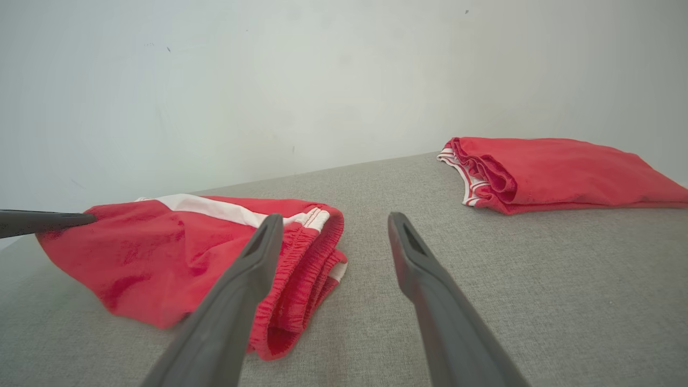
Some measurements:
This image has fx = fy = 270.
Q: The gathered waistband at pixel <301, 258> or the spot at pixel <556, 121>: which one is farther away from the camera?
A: The spot at pixel <556, 121>
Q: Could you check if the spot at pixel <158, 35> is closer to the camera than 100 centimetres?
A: Yes
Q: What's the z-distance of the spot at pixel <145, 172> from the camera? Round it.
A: ~64 centimetres
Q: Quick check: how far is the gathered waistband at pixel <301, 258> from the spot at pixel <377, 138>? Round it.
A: ~45 centimetres
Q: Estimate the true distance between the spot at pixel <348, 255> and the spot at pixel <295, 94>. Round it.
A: ~42 centimetres
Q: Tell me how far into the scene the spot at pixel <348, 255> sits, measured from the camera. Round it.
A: ~25 centimetres
